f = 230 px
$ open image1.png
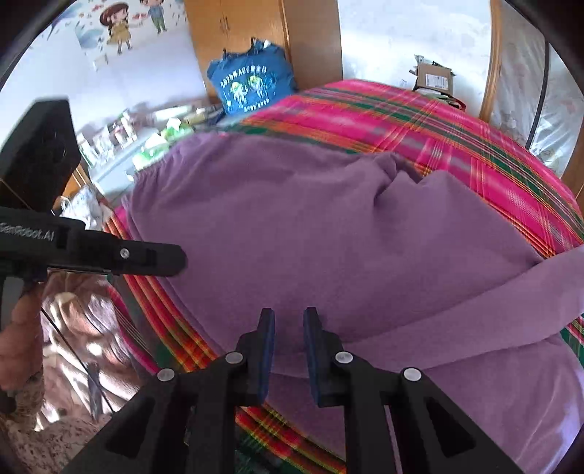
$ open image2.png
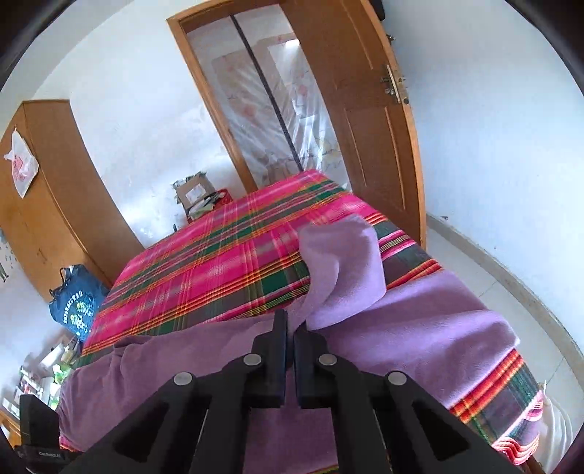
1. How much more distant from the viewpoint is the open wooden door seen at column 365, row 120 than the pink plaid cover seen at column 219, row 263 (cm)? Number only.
63.2
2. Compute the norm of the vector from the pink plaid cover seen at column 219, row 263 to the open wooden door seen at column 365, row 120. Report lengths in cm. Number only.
115.0
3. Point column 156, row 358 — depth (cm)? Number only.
24.1
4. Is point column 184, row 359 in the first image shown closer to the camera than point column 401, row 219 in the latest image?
Yes
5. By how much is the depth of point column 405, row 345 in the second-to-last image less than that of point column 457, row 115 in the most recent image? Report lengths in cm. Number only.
51.0
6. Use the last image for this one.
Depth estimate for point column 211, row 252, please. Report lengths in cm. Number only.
46.8
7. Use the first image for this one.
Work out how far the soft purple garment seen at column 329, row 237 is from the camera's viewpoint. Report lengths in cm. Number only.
15.7
